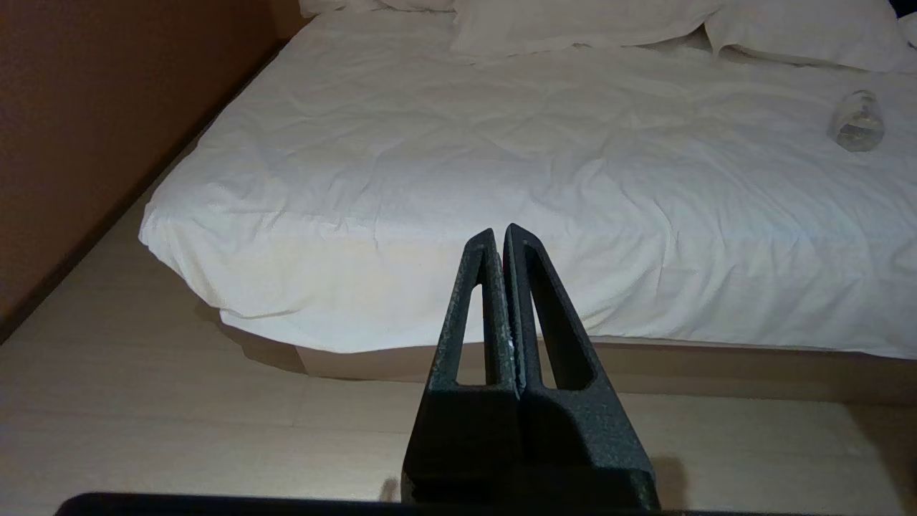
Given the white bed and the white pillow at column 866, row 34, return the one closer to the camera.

The white bed sits closer.

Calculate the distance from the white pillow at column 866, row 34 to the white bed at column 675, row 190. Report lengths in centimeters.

74.4 cm or so.

